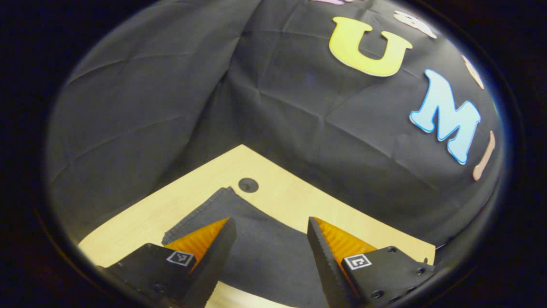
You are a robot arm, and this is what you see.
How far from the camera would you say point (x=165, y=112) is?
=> I'd say 640 mm.
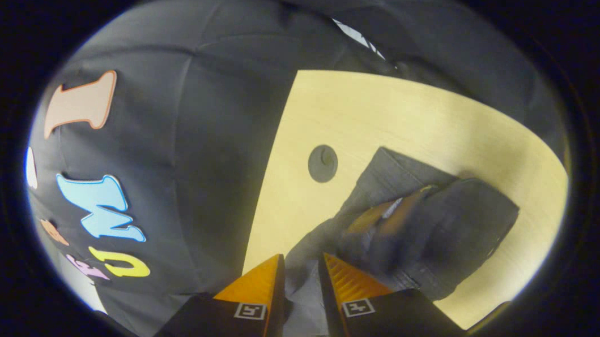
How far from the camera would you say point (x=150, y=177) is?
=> I'd say 438 mm.
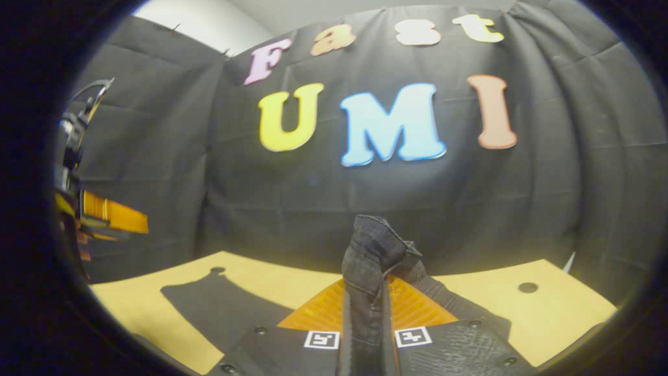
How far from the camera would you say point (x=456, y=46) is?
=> I'd say 619 mm.
